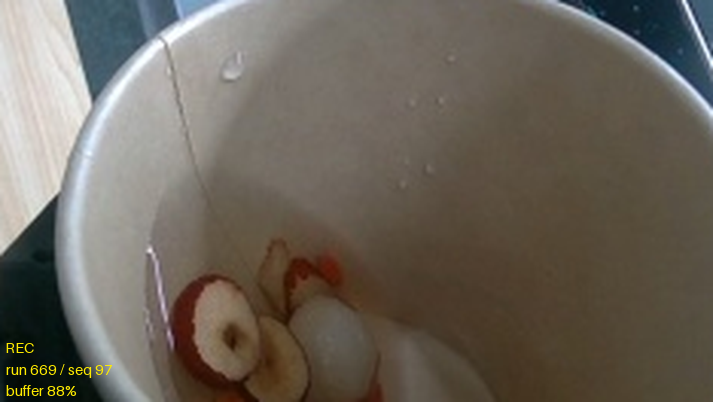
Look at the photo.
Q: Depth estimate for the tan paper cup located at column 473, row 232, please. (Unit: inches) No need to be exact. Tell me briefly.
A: I'd say 5 inches.
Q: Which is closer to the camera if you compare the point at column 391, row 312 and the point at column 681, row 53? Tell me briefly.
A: The point at column 391, row 312 is nearer the lens.
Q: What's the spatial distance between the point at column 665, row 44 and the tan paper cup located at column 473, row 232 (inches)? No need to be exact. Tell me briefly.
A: I'd say 66 inches.
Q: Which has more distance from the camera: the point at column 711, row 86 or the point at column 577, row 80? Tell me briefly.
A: That's the point at column 711, row 86.
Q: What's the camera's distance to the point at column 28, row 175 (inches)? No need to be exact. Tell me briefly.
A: About 16 inches from the camera.
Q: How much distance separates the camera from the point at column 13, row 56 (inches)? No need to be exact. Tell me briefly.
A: Looks like 16 inches.
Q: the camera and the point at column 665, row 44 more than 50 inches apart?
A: Yep.
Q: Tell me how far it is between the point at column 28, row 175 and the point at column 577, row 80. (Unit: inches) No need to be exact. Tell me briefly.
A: About 15 inches, straight-line.
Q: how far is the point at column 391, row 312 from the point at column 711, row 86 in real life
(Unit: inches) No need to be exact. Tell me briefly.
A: Somewhere around 66 inches.
